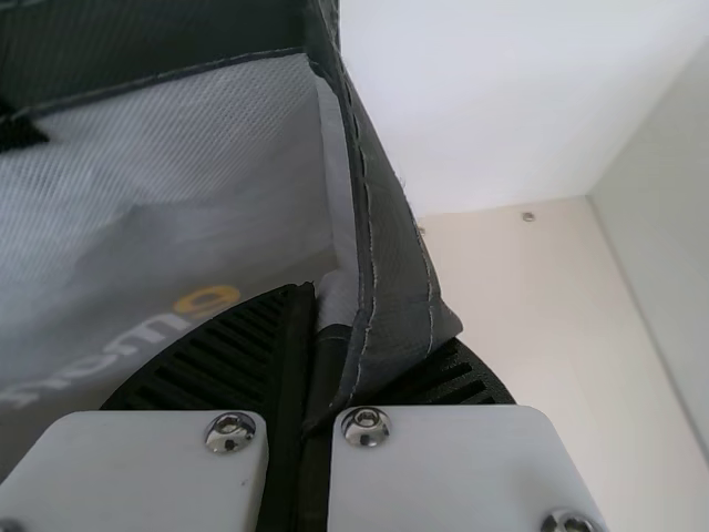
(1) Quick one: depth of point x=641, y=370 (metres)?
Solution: 0.461 m
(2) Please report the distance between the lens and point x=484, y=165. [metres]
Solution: 0.484 m
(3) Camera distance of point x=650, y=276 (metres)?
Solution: 0.467 m
